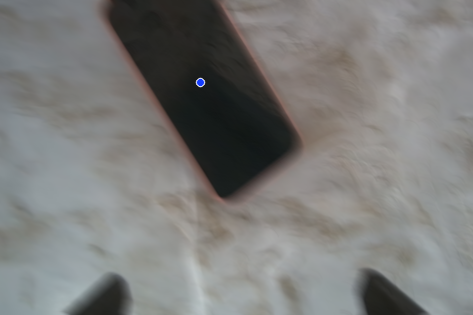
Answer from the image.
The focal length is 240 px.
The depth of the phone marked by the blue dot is 16.4cm.
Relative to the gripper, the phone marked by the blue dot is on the left.
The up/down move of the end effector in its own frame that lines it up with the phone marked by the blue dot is 5.4cm up.
